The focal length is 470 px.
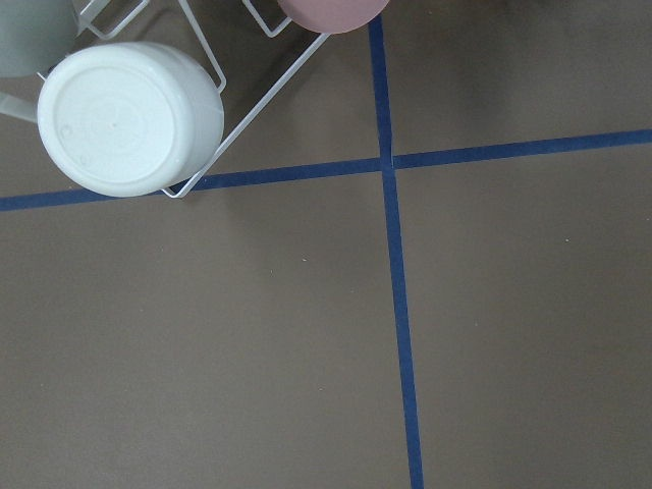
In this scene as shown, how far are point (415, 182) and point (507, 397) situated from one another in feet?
0.582

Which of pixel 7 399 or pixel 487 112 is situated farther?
pixel 7 399

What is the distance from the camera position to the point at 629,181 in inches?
13.42

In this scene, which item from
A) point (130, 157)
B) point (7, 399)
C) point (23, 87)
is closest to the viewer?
point (130, 157)

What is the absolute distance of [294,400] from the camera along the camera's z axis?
35.9 centimetres

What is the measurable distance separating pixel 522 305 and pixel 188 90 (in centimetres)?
27.6

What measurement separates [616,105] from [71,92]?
13.52 inches

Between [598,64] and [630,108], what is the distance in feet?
0.127

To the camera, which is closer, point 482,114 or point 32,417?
point 482,114

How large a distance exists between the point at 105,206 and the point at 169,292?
0.254 ft

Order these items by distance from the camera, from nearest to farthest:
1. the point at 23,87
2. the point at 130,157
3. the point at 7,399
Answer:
the point at 130,157 < the point at 23,87 < the point at 7,399

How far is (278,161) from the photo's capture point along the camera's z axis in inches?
13.35

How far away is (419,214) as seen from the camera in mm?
343

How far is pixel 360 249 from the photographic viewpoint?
0.346m

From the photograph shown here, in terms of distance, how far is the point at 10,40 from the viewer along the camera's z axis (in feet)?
0.757

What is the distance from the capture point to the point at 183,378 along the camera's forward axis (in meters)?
0.356

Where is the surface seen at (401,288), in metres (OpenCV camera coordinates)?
(0.056, 0.031, 0.349)

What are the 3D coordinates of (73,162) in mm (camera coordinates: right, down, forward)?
(-97, -33, 182)

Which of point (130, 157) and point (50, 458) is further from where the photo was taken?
point (50, 458)

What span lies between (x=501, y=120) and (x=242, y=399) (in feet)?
0.915

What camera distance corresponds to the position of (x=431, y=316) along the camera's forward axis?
0.352 m

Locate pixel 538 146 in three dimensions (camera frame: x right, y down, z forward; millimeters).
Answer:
(151, -72, 338)

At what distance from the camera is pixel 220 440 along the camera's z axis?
362mm
